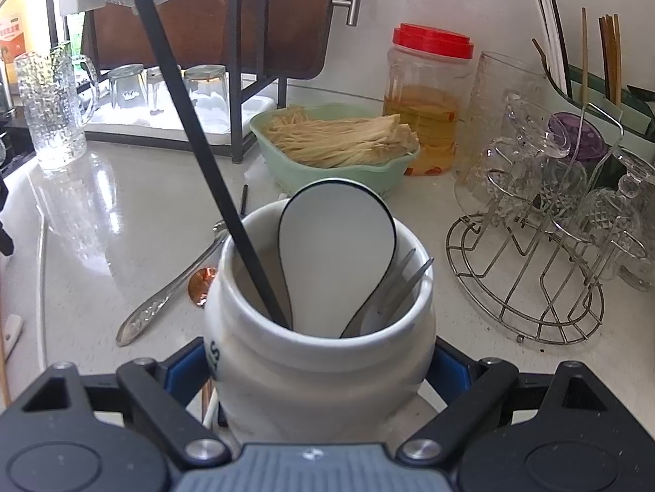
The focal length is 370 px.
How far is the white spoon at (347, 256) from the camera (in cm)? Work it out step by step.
Real size: about 3.8 cm
Edge pixels: (280, 261), (396, 254)
Size in pixels = sqrt((396 - 280)^2 + (261 - 254)^2) = 116 px
Distance from the camera = focal length * real size / size in pixels = 370 * 3.8 / 116 = 12.1 cm
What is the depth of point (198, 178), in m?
0.37
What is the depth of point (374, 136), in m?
0.28
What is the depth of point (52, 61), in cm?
31.8
